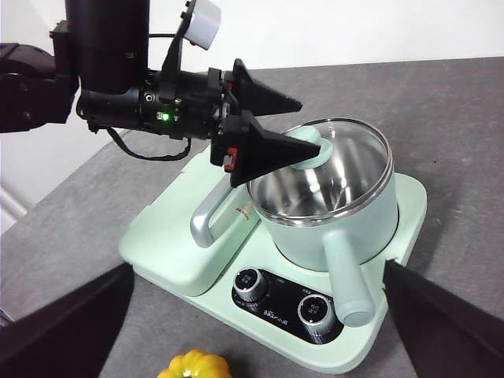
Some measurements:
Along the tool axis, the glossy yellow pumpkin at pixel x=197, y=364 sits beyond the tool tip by 17 cm.
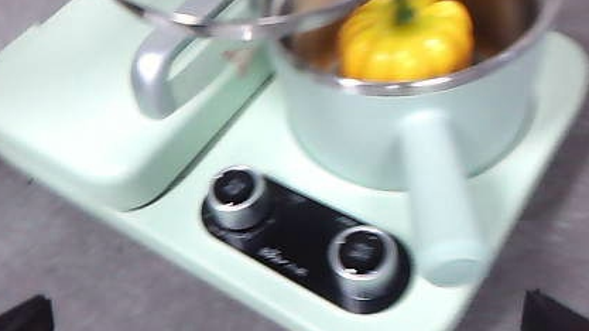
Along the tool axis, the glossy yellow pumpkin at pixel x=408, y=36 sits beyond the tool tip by 26 cm.
